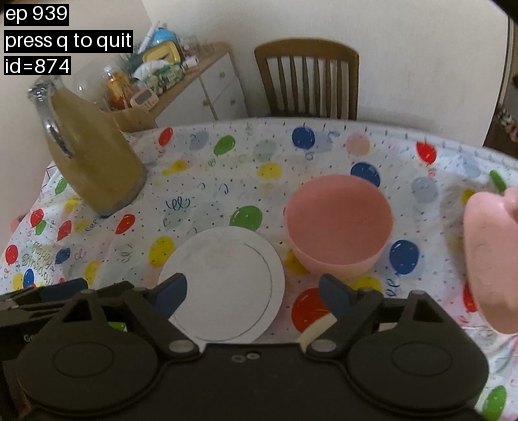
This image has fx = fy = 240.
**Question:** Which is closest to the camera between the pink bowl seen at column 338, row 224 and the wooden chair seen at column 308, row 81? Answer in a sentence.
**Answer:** Between the pink bowl seen at column 338, row 224 and the wooden chair seen at column 308, row 81, the one more in the foreground is the pink bowl.

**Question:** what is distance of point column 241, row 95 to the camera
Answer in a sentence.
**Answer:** The range from the camera to point column 241, row 95 is 40.9 inches.

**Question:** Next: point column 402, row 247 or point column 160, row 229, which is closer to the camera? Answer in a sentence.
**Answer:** The nearer to the camera, of point column 402, row 247 and point column 160, row 229, is point column 402, row 247.

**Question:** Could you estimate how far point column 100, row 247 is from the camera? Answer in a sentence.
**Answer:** Point column 100, row 247 appears at a camera distance of 13.8 inches.

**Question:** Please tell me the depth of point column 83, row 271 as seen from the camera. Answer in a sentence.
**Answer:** Point column 83, row 271 has a depth from the camera of 12.8 inches.

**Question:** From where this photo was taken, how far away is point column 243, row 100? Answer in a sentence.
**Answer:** The camera depth at point column 243, row 100 is 41.8 inches.

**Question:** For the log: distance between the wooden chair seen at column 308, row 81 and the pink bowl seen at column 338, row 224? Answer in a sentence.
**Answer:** The wooden chair seen at column 308, row 81 and the pink bowl seen at column 338, row 224 sit about 35.2 inches from each other.

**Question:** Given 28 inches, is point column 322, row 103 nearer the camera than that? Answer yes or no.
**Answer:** no

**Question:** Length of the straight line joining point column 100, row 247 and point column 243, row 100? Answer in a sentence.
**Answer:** The direct distance between point column 100, row 247 and point column 243, row 100 works out to 38.2 inches.

